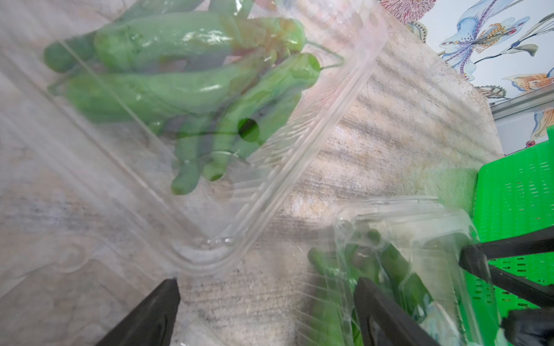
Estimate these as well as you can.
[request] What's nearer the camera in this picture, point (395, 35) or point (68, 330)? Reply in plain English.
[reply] Point (68, 330) is nearer the lens.
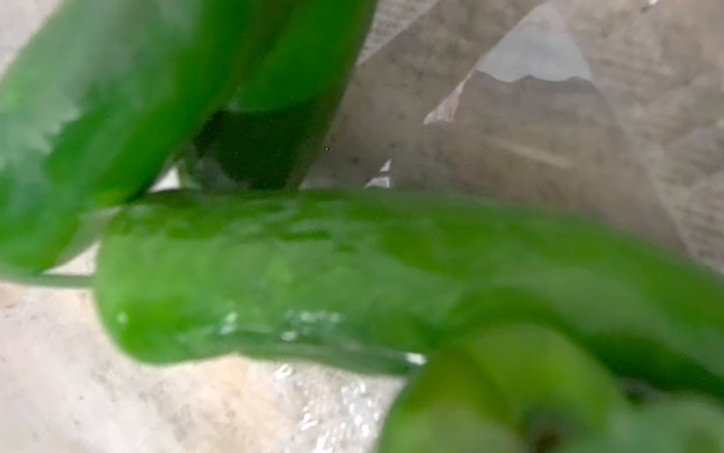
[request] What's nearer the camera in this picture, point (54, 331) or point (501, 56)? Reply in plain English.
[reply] Point (501, 56) is nearer the lens.
